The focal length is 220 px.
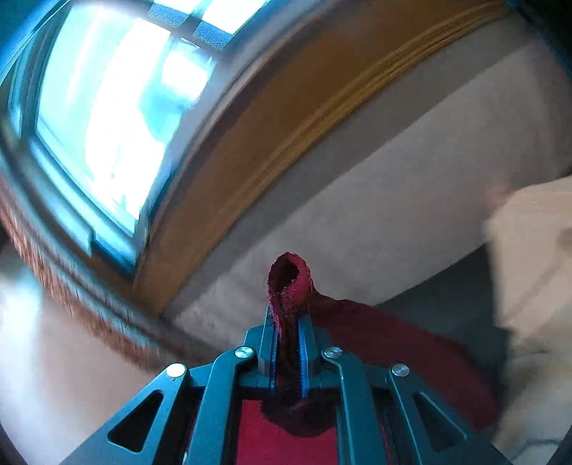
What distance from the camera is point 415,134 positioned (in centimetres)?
23.7

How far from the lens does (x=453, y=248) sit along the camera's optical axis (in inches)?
12.74

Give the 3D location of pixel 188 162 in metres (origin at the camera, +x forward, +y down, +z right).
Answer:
(0.327, -0.148, -0.167)

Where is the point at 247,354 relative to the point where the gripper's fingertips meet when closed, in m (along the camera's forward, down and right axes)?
(-0.059, 0.000, -0.015)

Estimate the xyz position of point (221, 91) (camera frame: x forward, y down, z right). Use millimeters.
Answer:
(260, -240, -100)

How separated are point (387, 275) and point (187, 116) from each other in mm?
473

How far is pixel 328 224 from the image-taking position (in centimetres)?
35.9

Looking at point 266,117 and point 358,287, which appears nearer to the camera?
point 266,117

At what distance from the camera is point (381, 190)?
303mm

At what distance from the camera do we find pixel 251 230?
0.396 m

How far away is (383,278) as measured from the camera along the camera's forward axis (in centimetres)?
41.0

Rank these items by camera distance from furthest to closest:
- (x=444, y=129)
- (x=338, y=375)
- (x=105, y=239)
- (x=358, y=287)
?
(x=105, y=239), (x=358, y=287), (x=444, y=129), (x=338, y=375)

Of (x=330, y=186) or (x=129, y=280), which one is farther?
(x=129, y=280)

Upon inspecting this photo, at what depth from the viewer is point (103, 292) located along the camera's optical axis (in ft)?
1.782

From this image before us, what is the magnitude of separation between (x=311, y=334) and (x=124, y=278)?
74.8 cm

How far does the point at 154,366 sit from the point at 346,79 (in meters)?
1.103

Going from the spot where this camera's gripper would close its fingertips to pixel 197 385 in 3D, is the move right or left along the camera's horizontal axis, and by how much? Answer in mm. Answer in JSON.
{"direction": "left", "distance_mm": 30}

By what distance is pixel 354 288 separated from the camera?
442mm

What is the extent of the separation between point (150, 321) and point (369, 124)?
82.2 cm

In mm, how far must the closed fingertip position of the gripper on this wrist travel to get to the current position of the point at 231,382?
77

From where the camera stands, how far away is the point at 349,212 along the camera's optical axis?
338 millimetres

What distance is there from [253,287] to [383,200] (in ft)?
1.100

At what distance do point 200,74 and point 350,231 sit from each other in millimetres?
391

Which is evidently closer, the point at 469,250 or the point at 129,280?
the point at 469,250

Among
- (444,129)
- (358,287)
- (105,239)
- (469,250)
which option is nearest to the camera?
(444,129)

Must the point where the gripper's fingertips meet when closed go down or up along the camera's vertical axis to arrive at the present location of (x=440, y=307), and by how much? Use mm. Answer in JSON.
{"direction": "down", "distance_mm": 49}

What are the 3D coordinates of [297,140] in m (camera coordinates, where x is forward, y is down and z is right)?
(0.288, -0.156, 0.015)
